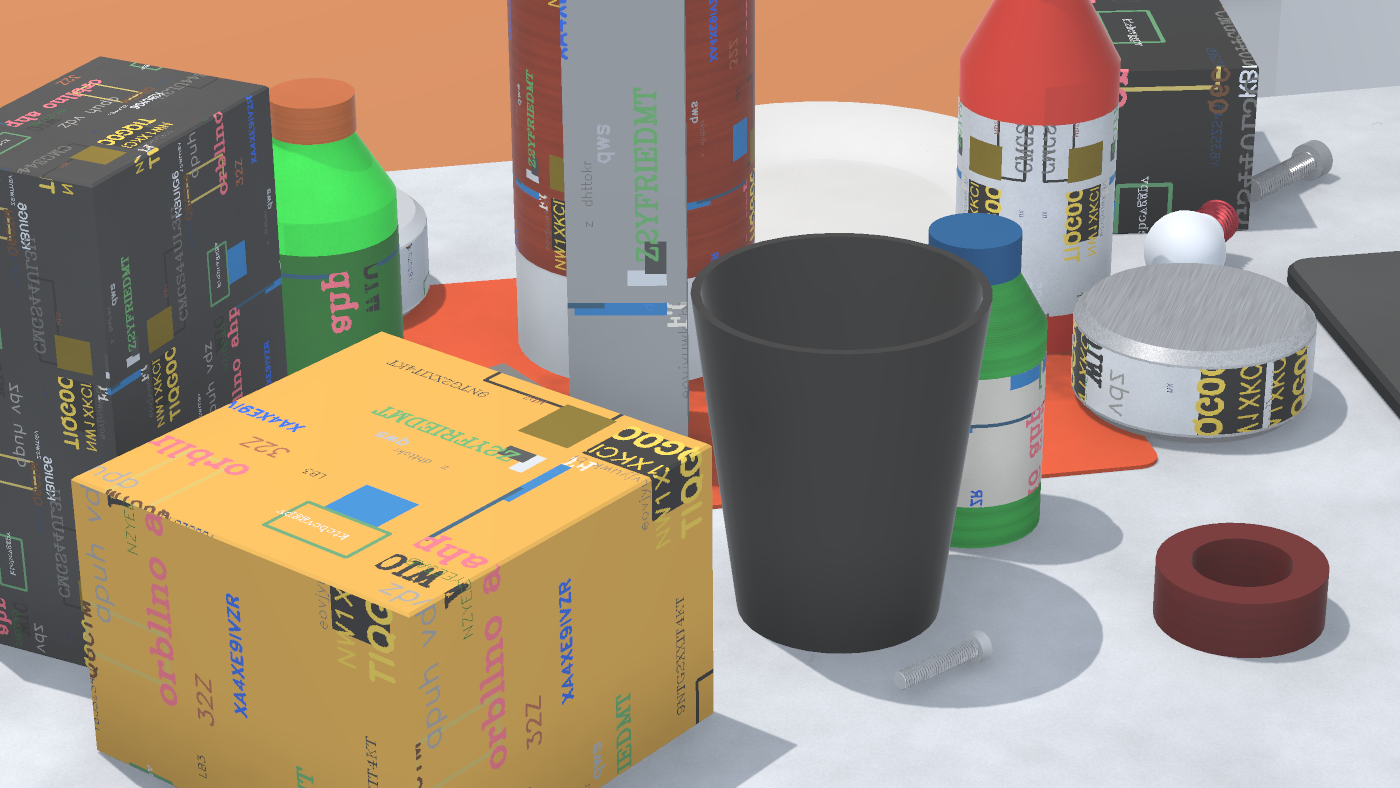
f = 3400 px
- depth at the cup @ (840, 428): 1.005 m
- true distance the cup @ (840, 428) to the box @ (398, 584): 0.164 m
- distance from camera to pixel (1274, 456): 1.171 m
- camera depth of the bolt @ (1293, 169): 1.384 m
